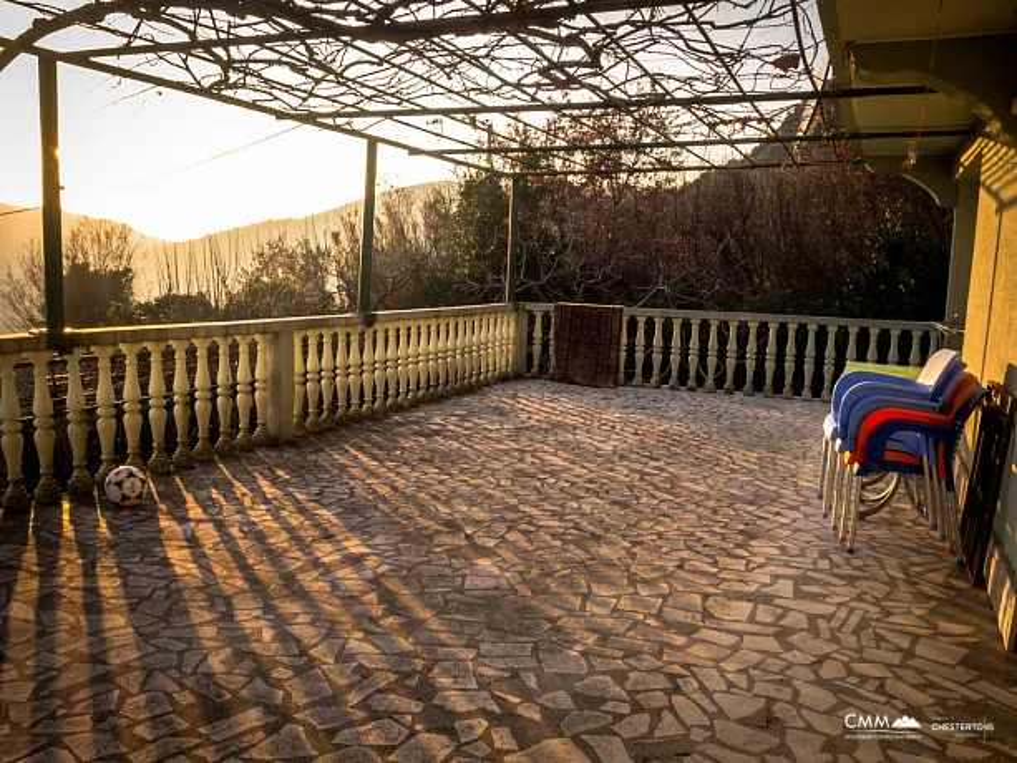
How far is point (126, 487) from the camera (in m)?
4.309
